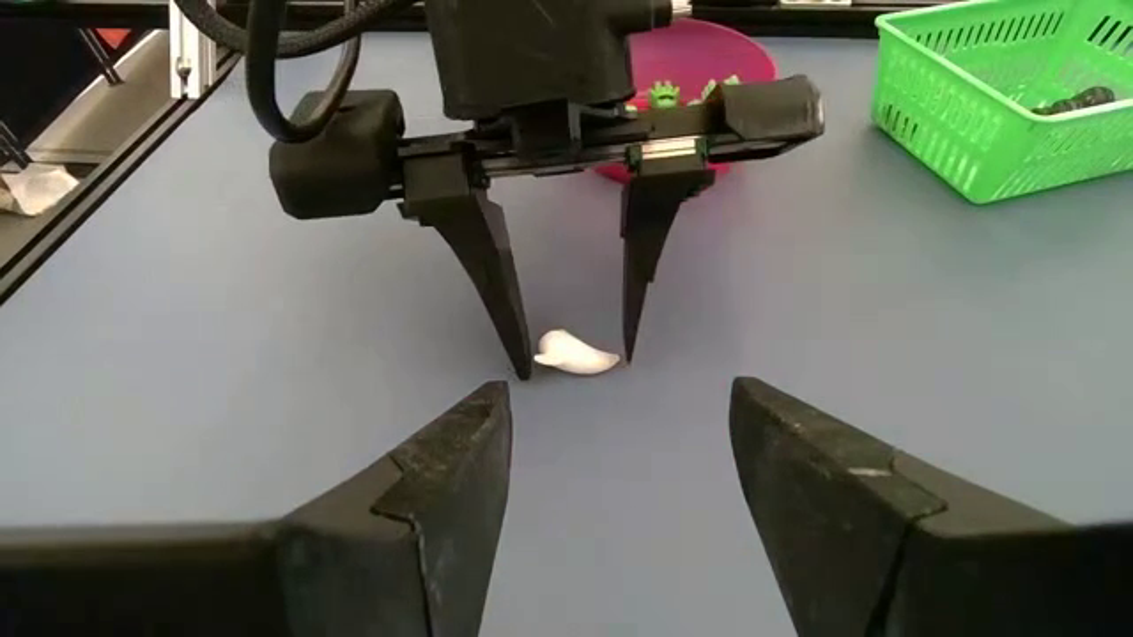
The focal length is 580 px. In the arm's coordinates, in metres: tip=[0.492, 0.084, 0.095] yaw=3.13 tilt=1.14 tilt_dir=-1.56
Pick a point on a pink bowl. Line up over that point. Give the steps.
Pink bowl: pixel (685, 53)
Where the gripper would land: (606, 592)
Gap right in the picture ≈ 0.061 m
Gap up in the picture ≈ 0.288 m
Picture right, in the arm's axes = (cos(yaw), sin(yaw)) = (cos(3.13), sin(3.13)) = (-1.000, 0.012)
Picture up, in the arm's axes = (-sin(yaw), cos(yaw)) = (-0.012, -1.000)
Move = gap right × picture right + gap up × picture up = 0.061 × (-1.000, 0.012) + 0.288 × (-0.012, -1.000) = (-0.064, -0.287) m
Target = tip + move = (0.492, 0.084) + (-0.064, -0.287) = (0.428, -0.203) m
Distance to move = √((-0.064)² + (-0.287)²) = 0.294 m
Lined up already (within 0.02 m)? 0.294 ≥ 0.02, so no
